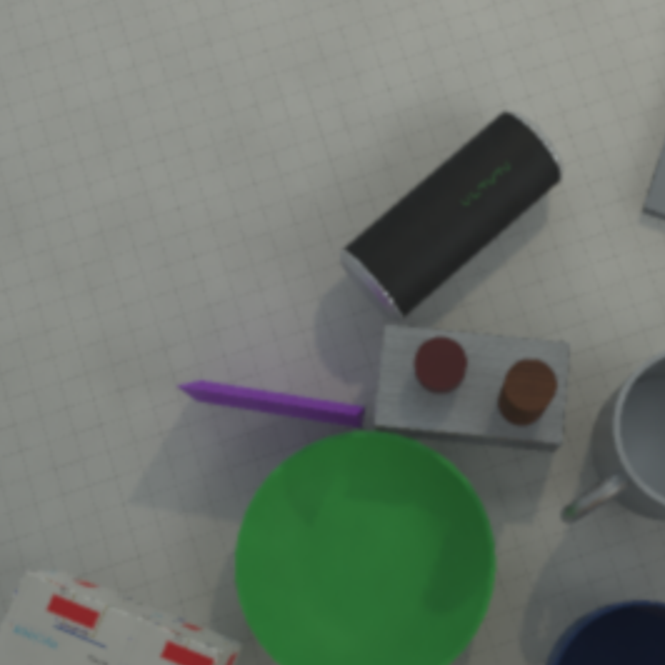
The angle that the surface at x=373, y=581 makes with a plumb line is 90 degrees.
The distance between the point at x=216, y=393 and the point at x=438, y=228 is 6.0 in.
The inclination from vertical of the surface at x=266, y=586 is 45 degrees.
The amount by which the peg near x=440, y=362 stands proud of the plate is 0.8 in.
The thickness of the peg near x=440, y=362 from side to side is 1.1 in.
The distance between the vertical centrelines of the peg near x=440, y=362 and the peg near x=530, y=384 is 1.9 in.
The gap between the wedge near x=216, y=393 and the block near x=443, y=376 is 0.3 in.
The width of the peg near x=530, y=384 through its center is 1.1 in.
